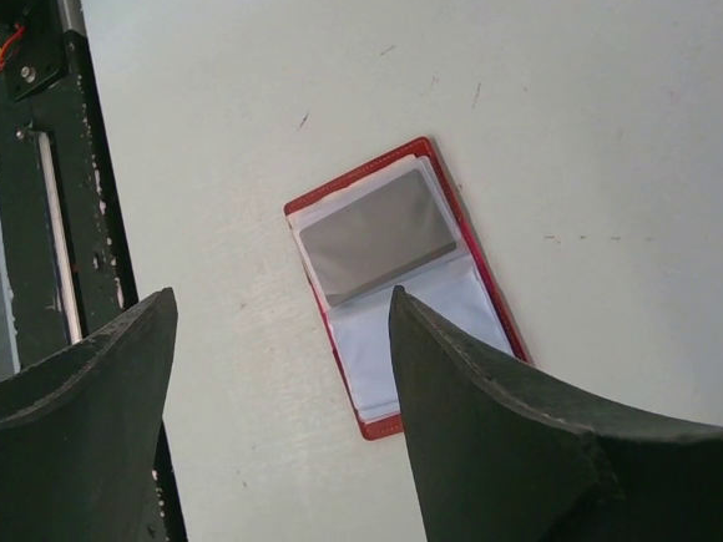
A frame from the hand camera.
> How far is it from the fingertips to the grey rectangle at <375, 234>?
0.187 m
